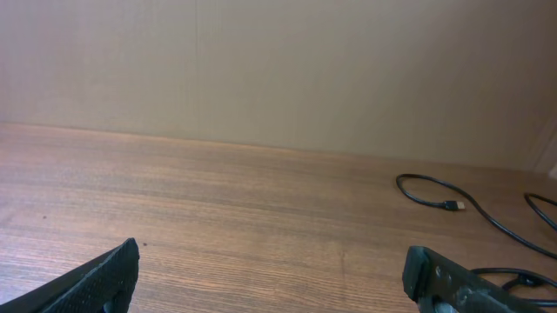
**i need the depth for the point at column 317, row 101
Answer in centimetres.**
approx. 59.4 centimetres

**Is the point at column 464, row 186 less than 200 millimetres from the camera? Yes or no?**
no

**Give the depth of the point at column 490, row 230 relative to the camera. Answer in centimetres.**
approx. 41.5 centimetres

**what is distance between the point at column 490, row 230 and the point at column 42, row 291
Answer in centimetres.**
approx. 51.8 centimetres

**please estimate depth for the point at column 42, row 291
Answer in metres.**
approx. 0.062 metres

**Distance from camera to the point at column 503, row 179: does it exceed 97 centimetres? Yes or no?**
no

